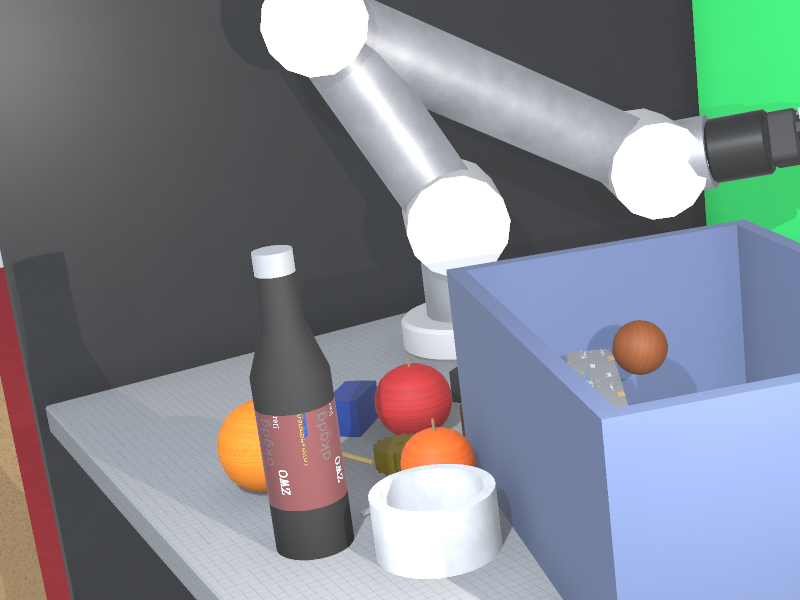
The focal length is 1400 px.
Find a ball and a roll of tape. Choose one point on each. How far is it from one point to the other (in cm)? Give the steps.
Ball: pixel (640, 347), depth ~ 107.1 cm
Roll of tape: pixel (437, 531), depth ~ 97.7 cm
Offset in the image plane ~ 20.2 cm
Depth offset = 107.1 - 97.7 = 9.4 cm
Total distance = sqrt(offset in the image plane**2 + depth offset**2) = sqrt(20.2**2 + 9.4**2) = 22.3 cm
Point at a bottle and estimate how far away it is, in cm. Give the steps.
Position in the image: (296, 419)
Edge pixels: (271, 246), (316, 558)
Size in pixels = sqrt((316 - 271)**2 + (558 - 246)**2) = 315 px
Physical size ~ 23.5 cm
Distance = focal length * physical size / size in pixels = 1400 * 23.5 / 315 = 104.4 cm
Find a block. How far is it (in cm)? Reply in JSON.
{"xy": [355, 407], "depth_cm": 126.6}
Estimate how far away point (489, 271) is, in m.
1.13
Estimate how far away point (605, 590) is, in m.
0.83
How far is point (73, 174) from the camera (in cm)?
144.0
